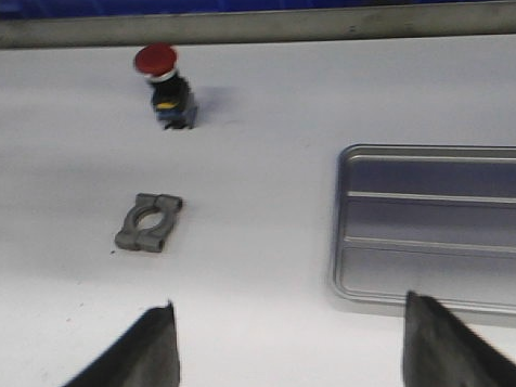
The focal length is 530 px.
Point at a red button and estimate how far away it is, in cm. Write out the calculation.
Pixel: (156, 60)
Edges: (137, 69), (174, 50)
Apparent size = sqrt((174 - 137)^2 + (69 - 50)^2) = 42 px
True size: about 3.5 cm
Distance from the camera = focal length * true size / apparent size = 530 * 3.5 / 42 = 44.2 cm
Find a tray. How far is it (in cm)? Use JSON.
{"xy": [511, 229], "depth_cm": 39.4}
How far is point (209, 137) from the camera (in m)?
0.498
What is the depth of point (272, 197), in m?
0.446
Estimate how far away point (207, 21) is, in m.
0.568
